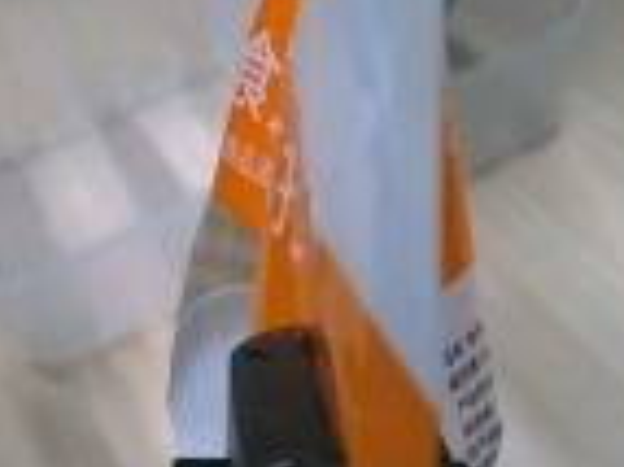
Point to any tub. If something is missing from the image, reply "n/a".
10,137
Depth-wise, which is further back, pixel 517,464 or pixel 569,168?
Depth comparison of pixel 517,464 and pixel 569,168: the farther is pixel 569,168.
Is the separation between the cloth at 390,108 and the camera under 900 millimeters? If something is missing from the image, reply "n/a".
n/a
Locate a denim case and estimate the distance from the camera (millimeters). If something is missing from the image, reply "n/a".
n/a
